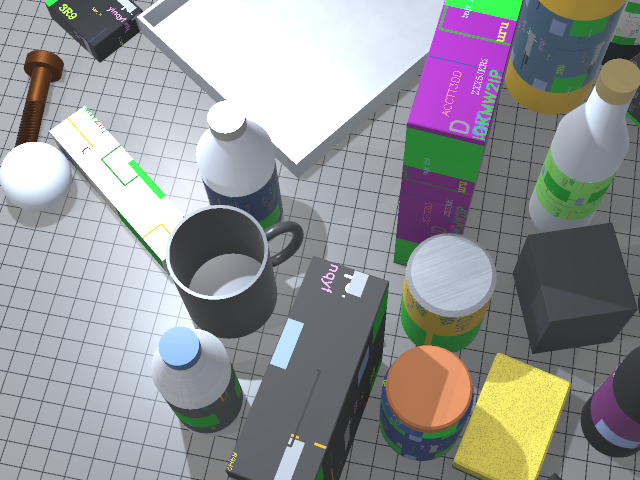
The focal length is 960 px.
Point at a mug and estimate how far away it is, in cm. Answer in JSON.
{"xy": [226, 265], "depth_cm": 91.1}
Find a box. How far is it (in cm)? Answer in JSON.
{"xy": [97, 23], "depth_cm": 99.7}
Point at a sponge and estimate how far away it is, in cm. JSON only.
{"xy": [511, 422], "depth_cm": 82.0}
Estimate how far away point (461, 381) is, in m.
0.74
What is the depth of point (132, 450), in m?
0.85
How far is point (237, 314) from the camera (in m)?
0.83
